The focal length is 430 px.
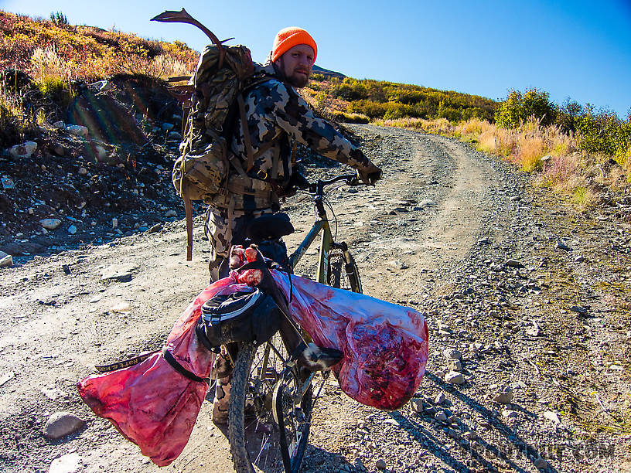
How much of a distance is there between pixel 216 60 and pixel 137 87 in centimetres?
926

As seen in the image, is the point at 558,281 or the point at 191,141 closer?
the point at 191,141

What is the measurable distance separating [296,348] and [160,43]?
22853 mm

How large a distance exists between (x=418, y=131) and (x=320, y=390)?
71.8 feet

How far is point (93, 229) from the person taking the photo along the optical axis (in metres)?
6.45

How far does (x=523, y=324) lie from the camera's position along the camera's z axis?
4.15 meters

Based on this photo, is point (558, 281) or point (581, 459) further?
point (558, 281)

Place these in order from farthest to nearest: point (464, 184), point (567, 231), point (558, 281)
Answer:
point (464, 184), point (567, 231), point (558, 281)

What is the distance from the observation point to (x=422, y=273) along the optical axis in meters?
5.23

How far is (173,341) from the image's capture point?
1.95 meters

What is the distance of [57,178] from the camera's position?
6.97 meters

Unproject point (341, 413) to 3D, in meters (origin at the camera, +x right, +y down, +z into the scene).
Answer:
(0.18, 1.20, 2.92)

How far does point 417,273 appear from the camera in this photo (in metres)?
5.26

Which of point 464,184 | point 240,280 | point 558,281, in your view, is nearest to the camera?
point 240,280

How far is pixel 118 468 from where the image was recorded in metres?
2.41

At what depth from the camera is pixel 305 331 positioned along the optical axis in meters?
2.13

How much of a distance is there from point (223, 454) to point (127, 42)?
1943 centimetres

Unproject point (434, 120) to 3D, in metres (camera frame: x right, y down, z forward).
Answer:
(8.22, -8.06, 29.91)

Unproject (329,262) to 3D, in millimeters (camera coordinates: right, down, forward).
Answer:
(109, 198, 3291)

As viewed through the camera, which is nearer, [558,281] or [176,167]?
[176,167]

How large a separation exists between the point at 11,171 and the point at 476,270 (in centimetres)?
691

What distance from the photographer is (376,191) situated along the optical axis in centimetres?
945

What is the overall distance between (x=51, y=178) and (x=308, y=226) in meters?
4.17
